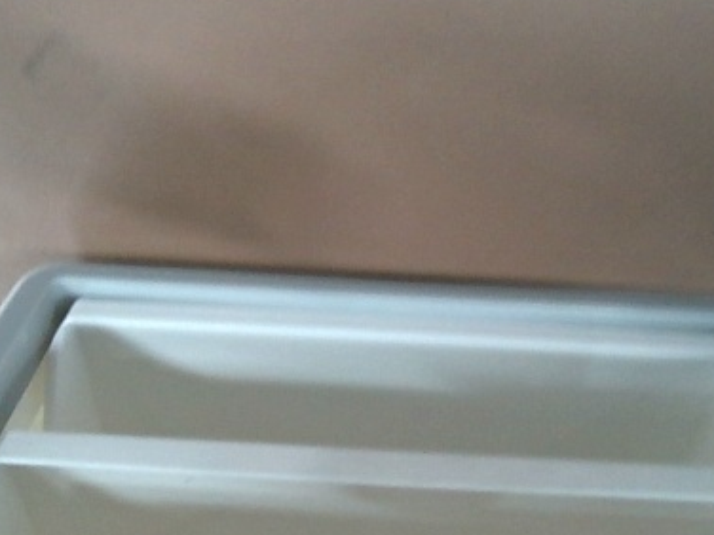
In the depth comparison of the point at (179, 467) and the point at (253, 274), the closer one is the point at (179, 467).
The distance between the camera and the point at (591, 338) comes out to 26.8 centimeters.
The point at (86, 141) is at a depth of 25.4 centimeters.
